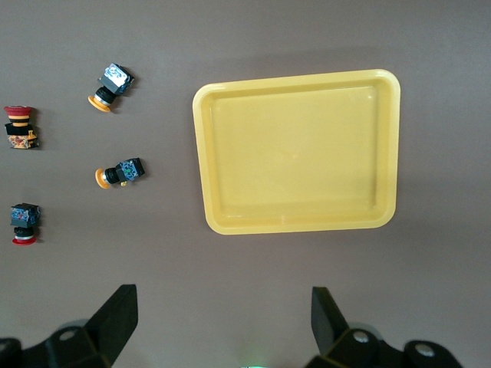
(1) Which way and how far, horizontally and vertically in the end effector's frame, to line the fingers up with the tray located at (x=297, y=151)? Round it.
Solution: 10 centimeters to the right / 8 centimeters up
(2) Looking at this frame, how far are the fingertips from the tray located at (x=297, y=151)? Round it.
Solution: 39 centimeters
